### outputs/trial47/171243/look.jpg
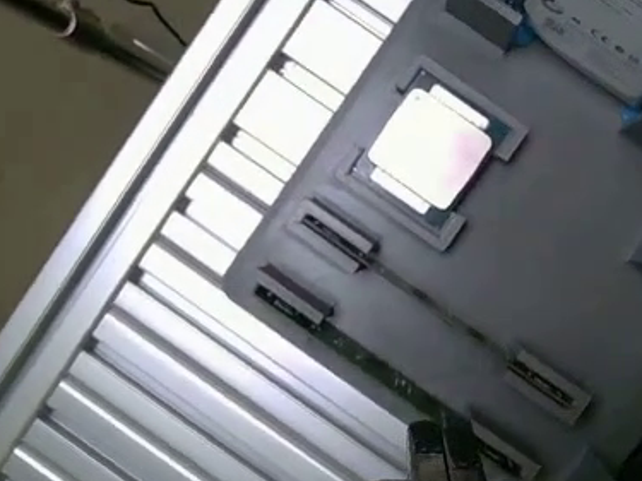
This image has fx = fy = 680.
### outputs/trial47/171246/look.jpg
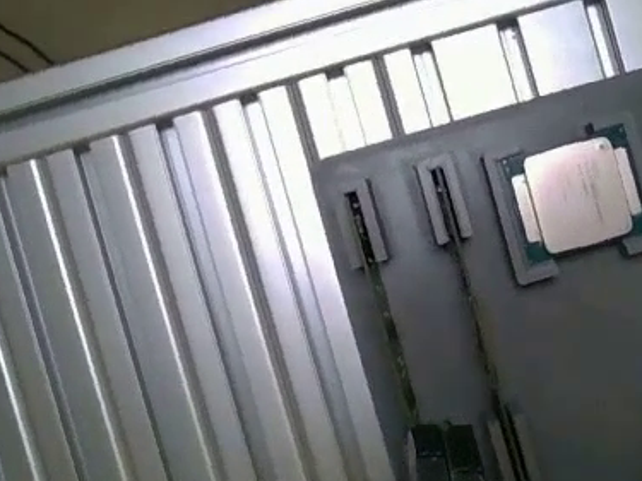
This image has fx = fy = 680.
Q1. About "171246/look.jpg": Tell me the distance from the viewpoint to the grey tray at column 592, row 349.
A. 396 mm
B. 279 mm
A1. B

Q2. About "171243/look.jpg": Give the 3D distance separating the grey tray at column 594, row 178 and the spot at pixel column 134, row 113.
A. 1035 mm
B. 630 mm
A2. A

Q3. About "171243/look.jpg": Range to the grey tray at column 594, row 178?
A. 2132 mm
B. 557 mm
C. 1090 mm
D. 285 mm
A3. D

